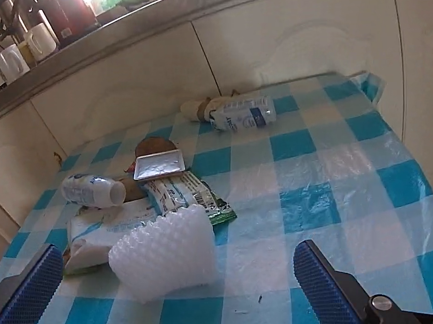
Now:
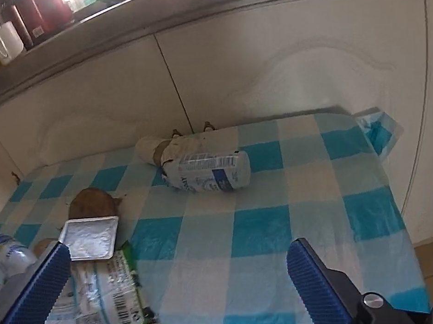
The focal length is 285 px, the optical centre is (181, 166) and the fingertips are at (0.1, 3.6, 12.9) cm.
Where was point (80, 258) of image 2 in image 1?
[156, 177]
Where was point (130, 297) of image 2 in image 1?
[205, 194]
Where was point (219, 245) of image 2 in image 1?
[263, 157]
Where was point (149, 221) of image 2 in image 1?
[204, 153]
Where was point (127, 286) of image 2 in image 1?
[200, 188]
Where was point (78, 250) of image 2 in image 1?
[154, 172]
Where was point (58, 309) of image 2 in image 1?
[140, 219]
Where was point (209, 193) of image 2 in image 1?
[247, 130]
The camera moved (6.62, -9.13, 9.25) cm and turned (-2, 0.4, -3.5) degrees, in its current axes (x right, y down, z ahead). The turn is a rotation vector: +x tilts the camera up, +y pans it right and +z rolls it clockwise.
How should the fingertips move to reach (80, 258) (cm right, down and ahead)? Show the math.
Same point in image 1: (156, 177)
Lens distortion: too large to triangulate
Depth ≈ 24.8 cm
Right of the camera ≈ -9.6 cm
Down from the camera ≈ 8.8 cm
Offset = (right, down, depth) − fingertips = (-9.6, 8.8, 24.8) − (0.1, 3.6, 12.9) = (-9.7, 5.2, 11.9) cm
Between the fingers? no
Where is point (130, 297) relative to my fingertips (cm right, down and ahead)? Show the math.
Same point in image 1: (205, 194)
Lens distortion: too large to triangulate
Depth ≈ 22.2 cm
Right of the camera ≈ -4.3 cm
Down from the camera ≈ 11.3 cm
Offset = (right, down, depth) − fingertips = (-4.3, 11.3, 22.2) − (0.1, 3.6, 12.9) = (-4.4, 7.7, 9.3) cm
Between the fingers? no
